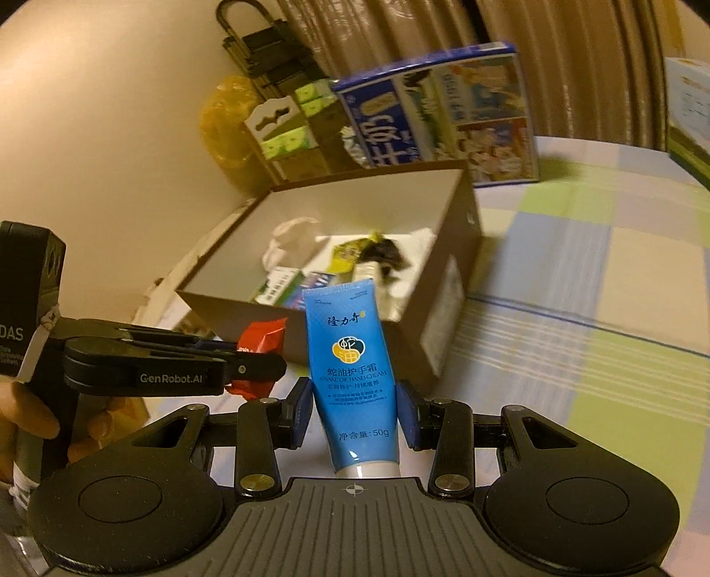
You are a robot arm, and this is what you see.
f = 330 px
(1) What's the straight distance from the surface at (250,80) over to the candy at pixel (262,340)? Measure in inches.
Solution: Estimated: 69 in.
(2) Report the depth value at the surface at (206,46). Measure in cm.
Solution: Around 125 cm.
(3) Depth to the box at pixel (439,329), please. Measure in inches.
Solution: About 12 in.
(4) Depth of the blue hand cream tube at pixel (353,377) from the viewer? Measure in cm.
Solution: The camera is 15 cm from the blue hand cream tube at pixel (353,377).
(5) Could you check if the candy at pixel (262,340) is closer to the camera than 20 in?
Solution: yes
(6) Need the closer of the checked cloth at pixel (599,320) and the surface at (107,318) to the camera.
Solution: That would be the checked cloth at pixel (599,320).
